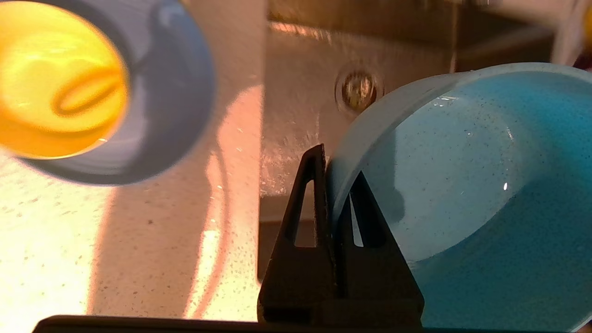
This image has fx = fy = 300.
- What is the direct line distance between the point at x=46, y=145 and the yellow bowl at x=55, y=78?
- It's about 58 millimeters.
- For the point at x=252, y=102 and the point at x=46, y=145, whose distance to the camera is larger?
- Farther: the point at x=252, y=102
- Can you see whether the yellow bowl at x=55, y=78 or the point at x=249, y=199 is farther from the camera?
- That would be the point at x=249, y=199.
- How far from the camera would you say the grey-blue plate at x=181, y=92 is?
- It's 295 millimeters away.
- Guess how far the point at x=51, y=259 is from the lens.
- 283 millimeters, roughly.
